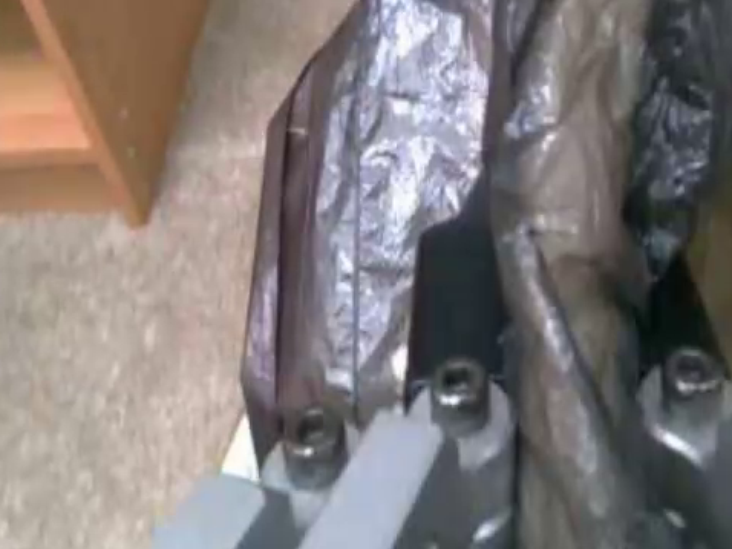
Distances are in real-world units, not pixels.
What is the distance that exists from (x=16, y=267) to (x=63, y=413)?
0.12 m

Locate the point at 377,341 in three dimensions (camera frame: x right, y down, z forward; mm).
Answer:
(2, 9, 141)

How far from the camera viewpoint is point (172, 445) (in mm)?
551

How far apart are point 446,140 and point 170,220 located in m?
0.53

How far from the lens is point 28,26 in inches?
26.21

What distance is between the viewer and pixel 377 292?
0.466 ft

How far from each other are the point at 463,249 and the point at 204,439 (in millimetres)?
452

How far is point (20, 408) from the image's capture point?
1.917 feet

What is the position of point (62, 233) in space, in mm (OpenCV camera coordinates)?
(-246, -27, 651)

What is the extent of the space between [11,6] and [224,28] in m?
0.18

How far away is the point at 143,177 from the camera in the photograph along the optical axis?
63.1 cm

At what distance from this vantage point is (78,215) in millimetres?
657

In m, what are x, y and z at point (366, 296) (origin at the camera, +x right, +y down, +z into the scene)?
(0.000, 0.003, 0.143)

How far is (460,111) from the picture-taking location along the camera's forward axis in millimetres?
136

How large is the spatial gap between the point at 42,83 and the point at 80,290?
0.13 metres

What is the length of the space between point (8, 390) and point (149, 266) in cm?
11.6

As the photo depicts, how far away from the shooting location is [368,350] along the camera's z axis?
14.2cm

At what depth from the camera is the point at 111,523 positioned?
1.753 feet
